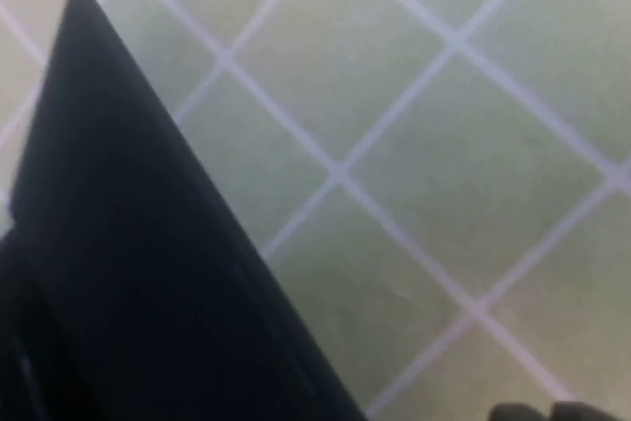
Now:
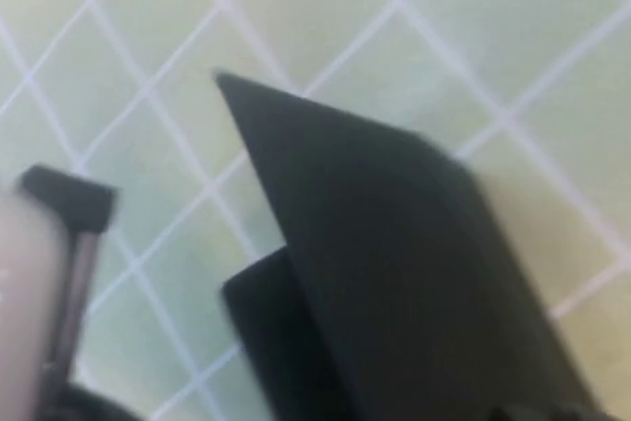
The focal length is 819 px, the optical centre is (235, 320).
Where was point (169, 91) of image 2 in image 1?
out of view
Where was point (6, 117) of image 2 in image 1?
out of view
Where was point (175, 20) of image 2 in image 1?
out of view
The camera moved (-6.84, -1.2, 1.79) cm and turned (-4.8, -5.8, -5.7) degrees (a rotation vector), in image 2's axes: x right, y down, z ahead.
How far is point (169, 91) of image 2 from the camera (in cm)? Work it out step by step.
In image 1: out of view, so can't triangulate
Depth ≈ 27.8 cm
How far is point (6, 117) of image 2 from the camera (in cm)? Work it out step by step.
In image 1: out of view, so can't triangulate
Depth ≈ 32.8 cm
